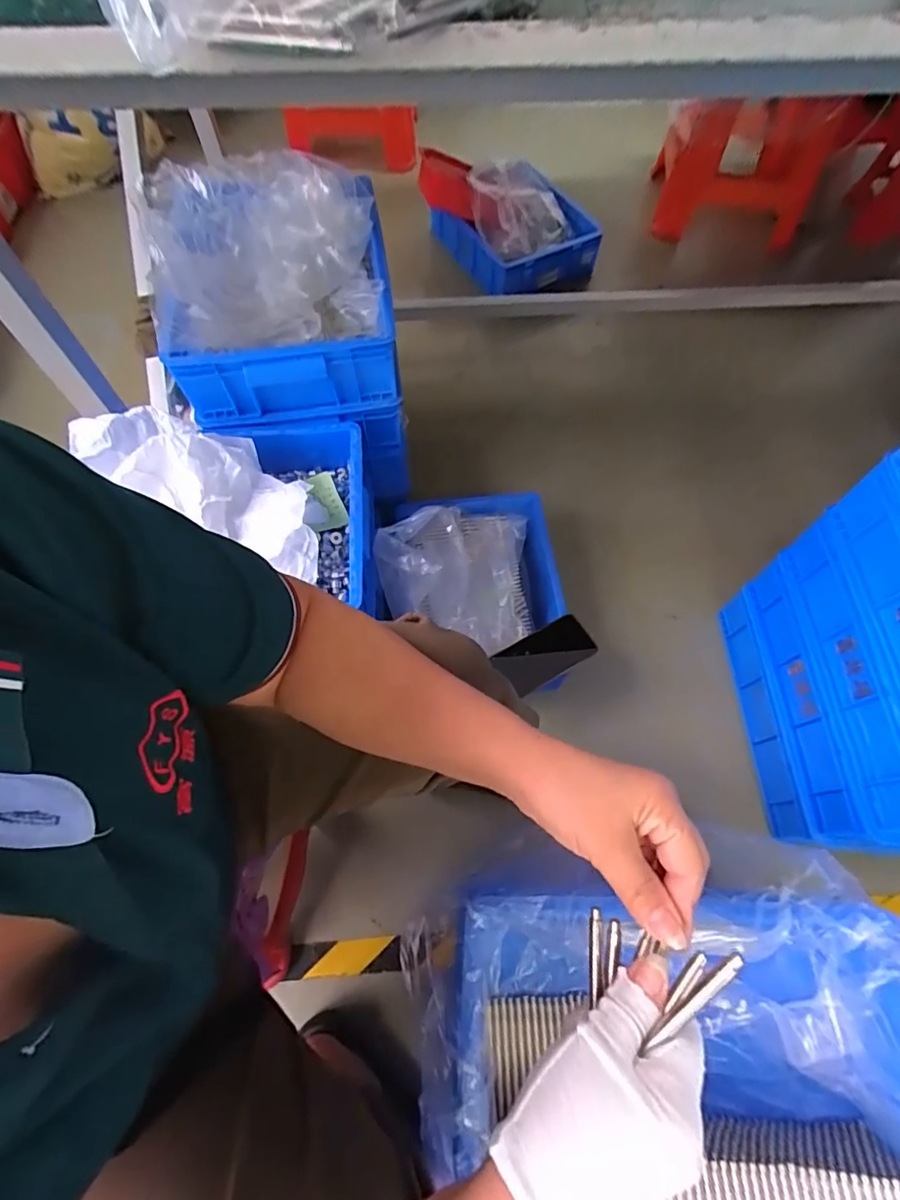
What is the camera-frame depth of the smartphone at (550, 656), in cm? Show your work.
Opposite edges: (505, 678), (585, 629)
Real size parallel to the image plane ≈ 14.4 cm
Size in the image = sqrt((585 - 505)^2 + (678 - 629)^2) = 94 px
Focal length ≈ 510 px
Depth = focal length * real size / size in the image = 510 * 14.4 / 94 = 78.1 cm
